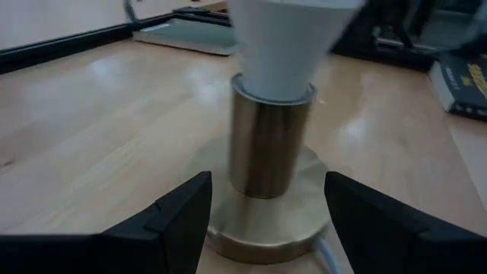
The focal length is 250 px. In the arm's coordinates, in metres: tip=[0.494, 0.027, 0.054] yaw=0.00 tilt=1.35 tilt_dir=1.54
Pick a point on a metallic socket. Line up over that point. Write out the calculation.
Metallic socket: at (268, 121)
Going straight down, the gripper lands at: (256, 235)
Error right in the image: about -0.001 m
Error up in the image: about 0.023 m
Image right, in the arm's axes = (cos(yaw), sin(yaw)) = (cos(0.00), sin(0.00)) = (1.000, 0.000)
Image up, in the arm's axes = (-sin(yaw), cos(yaw)) = (0.000, 1.000)
Move = error right * image right + error up * image up = -0.001 * (1.000, 0.000) + 0.023 * (0.000, 1.000) = (-0.001, 0.023) m
New position = tip + move = (0.494, 0.027) + (-0.001, 0.023) = (0.493, 0.050) m
Length of the move = sqrt((-0.001)^2 + 0.023^2) = 0.023 m
Lined up already (within 0.02 m)? 0.023 >= 0.02, so no
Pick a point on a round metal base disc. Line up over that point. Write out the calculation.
Round metal base disc: at (264, 230)
Going straight down, the gripper lands at: (256, 235)
Error right in the image: about 0.004 m
Error up in the image: about 0.003 m
Image right, in the arm's axes = (cos(yaw), sin(yaw)) = (cos(0.00), sin(0.00)) = (1.000, 0.000)
Image up, in the arm's axes = (-sin(yaw), cos(yaw)) = (0.000, 1.000)
Move = error right * image right + error up * image up = 0.004 * (1.000, 0.000) + 0.003 * (0.000, 1.000) = (0.004, 0.003) m
New position = tip + move = (0.494, 0.027) + (0.004, 0.003) = (0.498, 0.030) m
Length of the move = sqrt(0.004^2 + 0.003^2) = 0.005 m
Lined up already (within 0.02 m)? 0.005 < 0.02, so yes
